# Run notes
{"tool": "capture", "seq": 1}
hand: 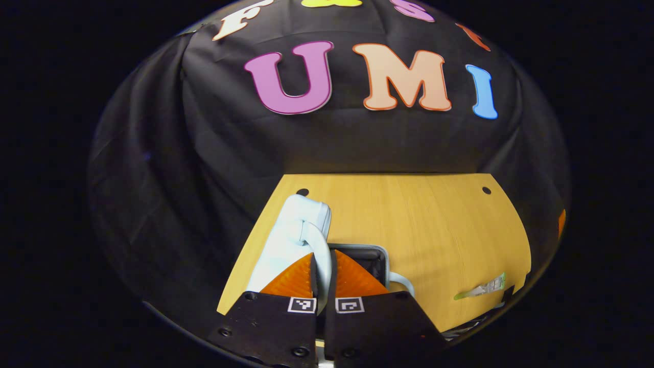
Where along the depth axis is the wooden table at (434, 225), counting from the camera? 45.4 cm
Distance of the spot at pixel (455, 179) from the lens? 60.2 cm
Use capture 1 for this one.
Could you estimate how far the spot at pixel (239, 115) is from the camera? 49.7 cm
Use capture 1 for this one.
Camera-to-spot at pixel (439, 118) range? 40.5 cm
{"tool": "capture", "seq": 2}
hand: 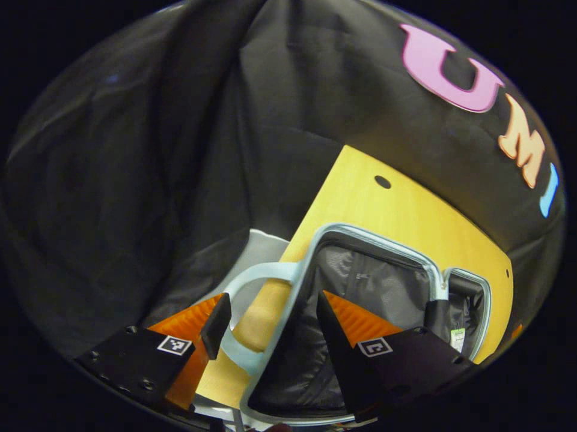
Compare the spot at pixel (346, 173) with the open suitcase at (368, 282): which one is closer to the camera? The open suitcase at (368, 282)
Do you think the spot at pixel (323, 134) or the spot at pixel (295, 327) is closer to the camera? The spot at pixel (295, 327)
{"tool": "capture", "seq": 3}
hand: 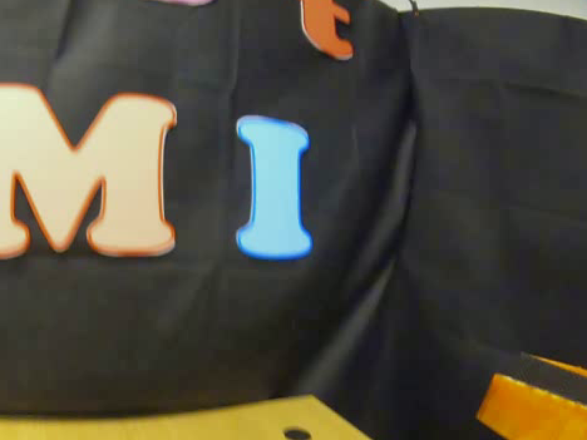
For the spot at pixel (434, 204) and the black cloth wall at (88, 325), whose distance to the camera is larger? The spot at pixel (434, 204)
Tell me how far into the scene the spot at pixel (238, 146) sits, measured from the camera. 68.5 cm
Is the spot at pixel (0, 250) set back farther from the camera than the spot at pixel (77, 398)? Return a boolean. False
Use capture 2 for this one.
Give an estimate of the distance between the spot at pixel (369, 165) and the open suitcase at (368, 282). 39.8 cm
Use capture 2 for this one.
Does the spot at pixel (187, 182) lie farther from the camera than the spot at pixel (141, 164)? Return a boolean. True
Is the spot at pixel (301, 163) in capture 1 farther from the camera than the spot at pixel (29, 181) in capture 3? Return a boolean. True
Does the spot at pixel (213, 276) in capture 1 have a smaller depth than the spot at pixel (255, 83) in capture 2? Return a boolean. False
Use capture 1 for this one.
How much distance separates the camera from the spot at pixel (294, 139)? 56.1 cm
